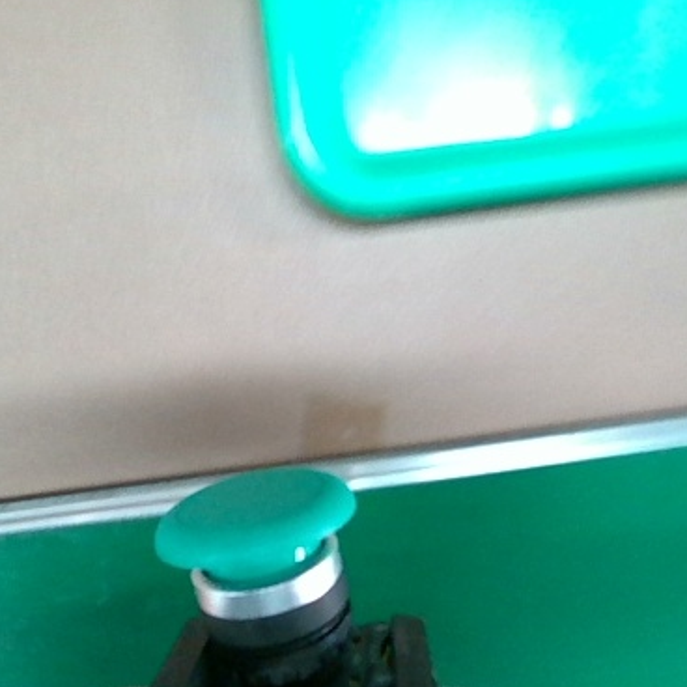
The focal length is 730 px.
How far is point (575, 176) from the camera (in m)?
0.23
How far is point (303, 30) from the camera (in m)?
0.23
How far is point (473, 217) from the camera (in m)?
0.25
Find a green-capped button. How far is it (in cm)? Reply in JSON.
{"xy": [249, 529], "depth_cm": 13.2}
